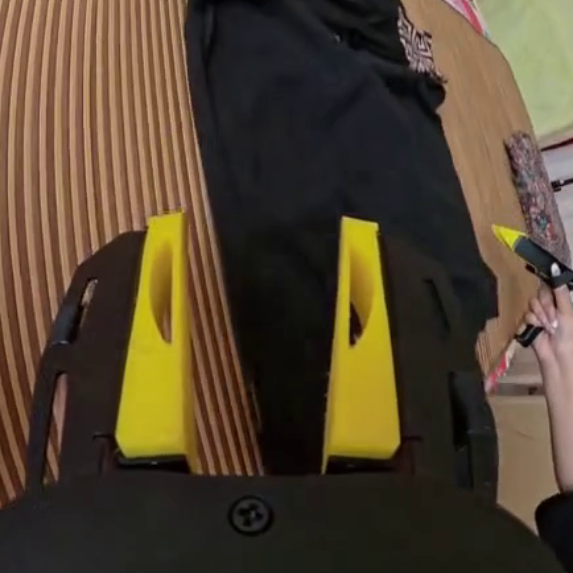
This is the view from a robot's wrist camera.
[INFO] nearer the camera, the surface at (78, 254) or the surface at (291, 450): The surface at (78, 254).
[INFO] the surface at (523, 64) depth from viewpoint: 166 cm.
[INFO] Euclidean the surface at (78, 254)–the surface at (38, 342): 6 cm.
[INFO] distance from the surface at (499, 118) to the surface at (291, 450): 102 cm.
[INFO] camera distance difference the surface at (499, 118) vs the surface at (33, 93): 70 cm.
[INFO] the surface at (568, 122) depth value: 161 cm.
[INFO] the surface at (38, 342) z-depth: 17 cm.
